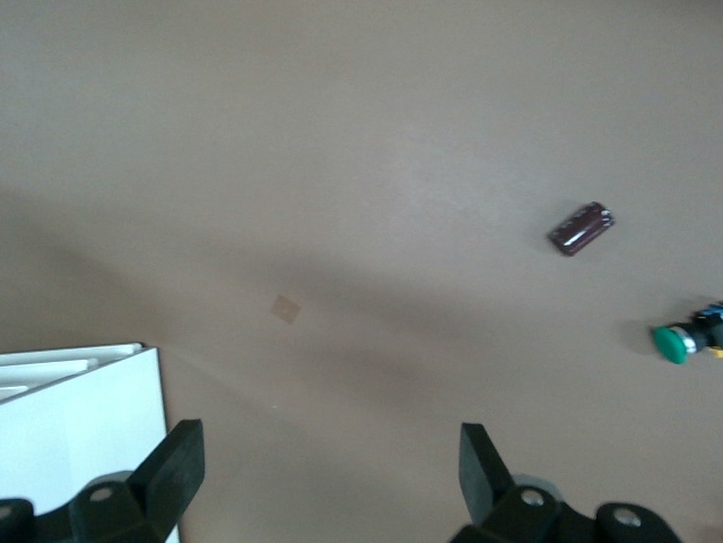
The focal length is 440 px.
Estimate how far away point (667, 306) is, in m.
0.43
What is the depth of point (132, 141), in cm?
50.3
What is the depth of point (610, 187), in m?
0.43
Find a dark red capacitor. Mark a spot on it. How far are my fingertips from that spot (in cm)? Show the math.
Where the fingertips would meet: at (335, 432), depth ~ 16.4 cm
Dark red capacitor: at (593, 220), depth ~ 41.3 cm
Forward = object depth - fingertip depth = 41.3 - 16.4 = 24.9 cm
Right of the fingertips ~ 22.9 cm
Down from the fingertips ~ -11.0 cm
Total distance = sqrt(forward**2 + right**2 + down**2) = sqrt(24.9**2 + 22.9**2 + (-11.0)**2) = 35.6 cm
